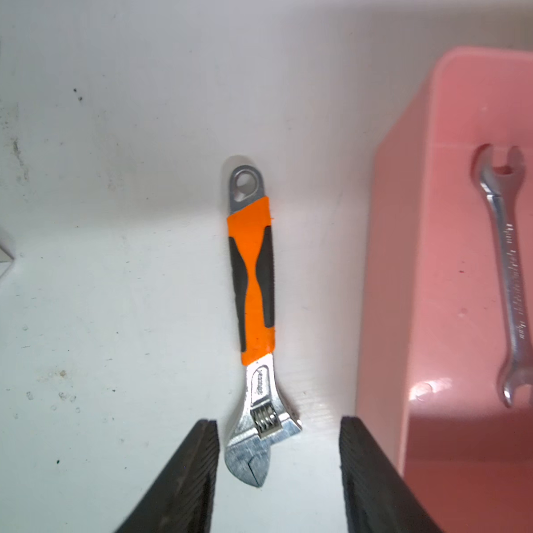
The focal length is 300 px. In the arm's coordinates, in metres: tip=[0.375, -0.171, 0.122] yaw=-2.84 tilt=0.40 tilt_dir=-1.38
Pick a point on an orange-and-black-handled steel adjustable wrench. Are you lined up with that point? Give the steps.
Orange-and-black-handled steel adjustable wrench: pixel (253, 277)
Going straight down, the gripper lands at: (275, 333)
Offset right in the picture ≈ -0.014 m
Offset up in the picture ≈ 0.035 m
Picture right, in the arm's axes = (cos(yaw), sin(yaw)) = (cos(-2.84), sin(-2.84)) = (-0.955, -0.297)
Picture up, in the arm's axes = (-sin(yaw), cos(yaw)) = (0.297, -0.955)
Move = offset right × picture right + offset up × picture up = -0.014 × (-0.955, -0.297) + 0.035 × (0.297, -0.955) = (0.024, -0.029) m
Goal = tip + move = (0.375, -0.171) + (0.024, -0.029) = (0.399, -0.200) m
Length of the move = √(0.024² + (-0.029)²) = 0.038 m
Lined up (within 0.02 m)? 0.038 ≥ 0.02, so no
